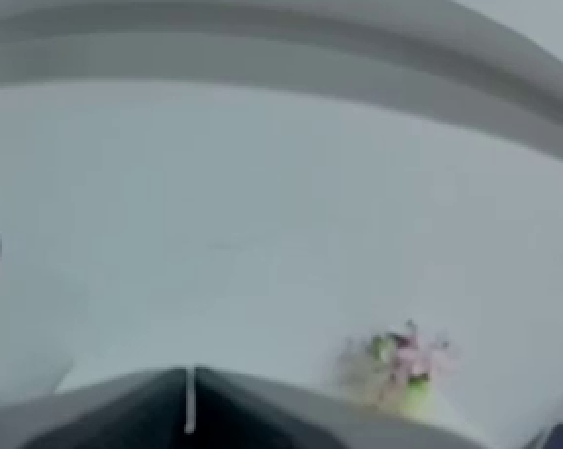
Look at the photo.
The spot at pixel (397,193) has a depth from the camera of 0.600 m.
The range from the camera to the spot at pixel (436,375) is 0.502 m.
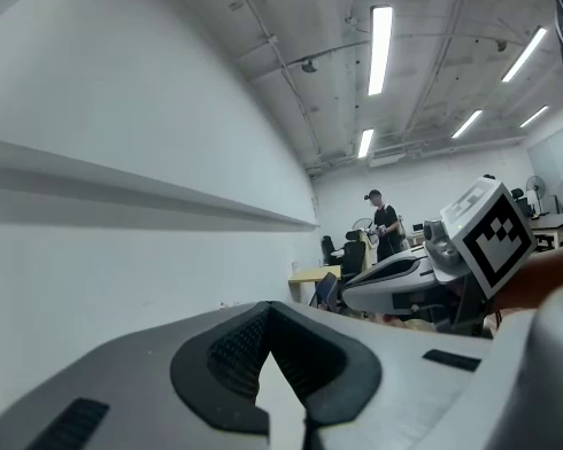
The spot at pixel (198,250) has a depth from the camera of 0.837 m.
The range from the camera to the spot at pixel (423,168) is 4.002 m.
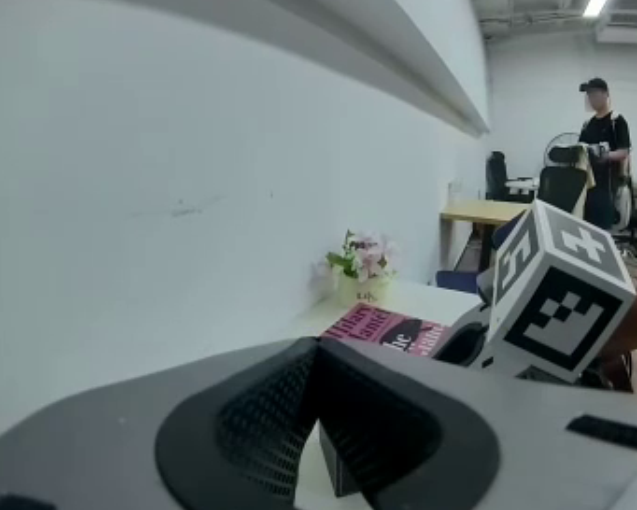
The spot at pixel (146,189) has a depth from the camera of 0.331 m.
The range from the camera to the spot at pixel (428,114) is 1.304 m.
